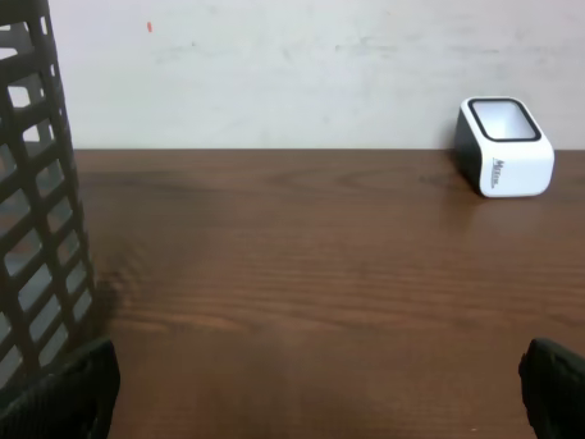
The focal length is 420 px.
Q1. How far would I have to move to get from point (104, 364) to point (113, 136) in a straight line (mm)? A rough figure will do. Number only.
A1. 582

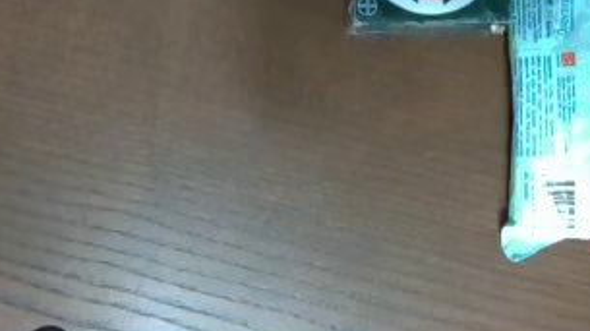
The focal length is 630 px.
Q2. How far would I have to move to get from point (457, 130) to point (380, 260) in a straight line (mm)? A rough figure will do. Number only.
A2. 64

